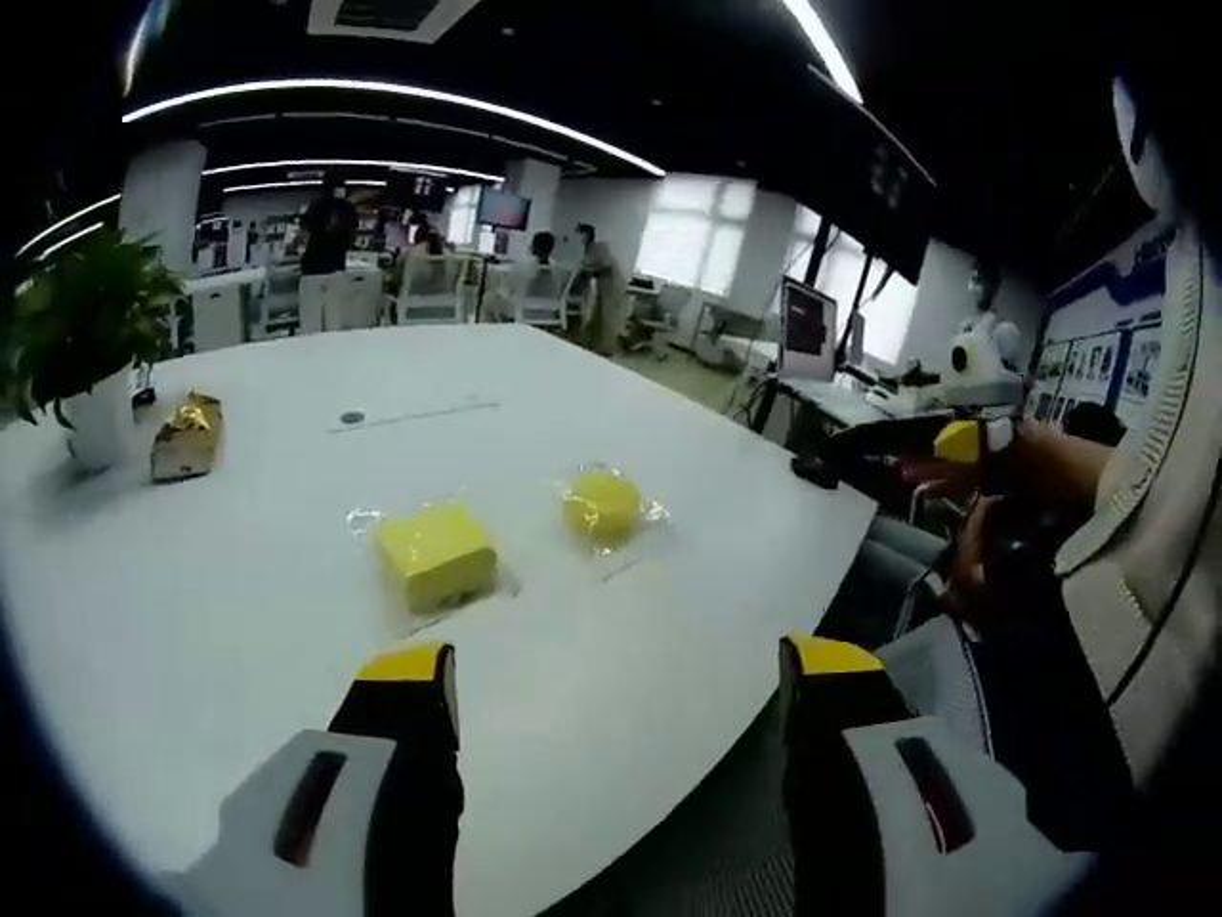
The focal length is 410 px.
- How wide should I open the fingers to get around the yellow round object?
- Around 80 millimeters across.
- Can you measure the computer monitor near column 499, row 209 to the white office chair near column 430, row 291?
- Estimated: 1362 millimeters.
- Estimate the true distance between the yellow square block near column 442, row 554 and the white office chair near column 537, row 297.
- Close to 3186 millimeters.
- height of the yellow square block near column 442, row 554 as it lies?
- I'd say 42 millimeters.
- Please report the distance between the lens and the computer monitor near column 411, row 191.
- The computer monitor near column 411, row 191 sits about 2520 millimeters away.
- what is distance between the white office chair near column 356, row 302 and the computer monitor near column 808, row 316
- They're about 2950 millimeters apart.
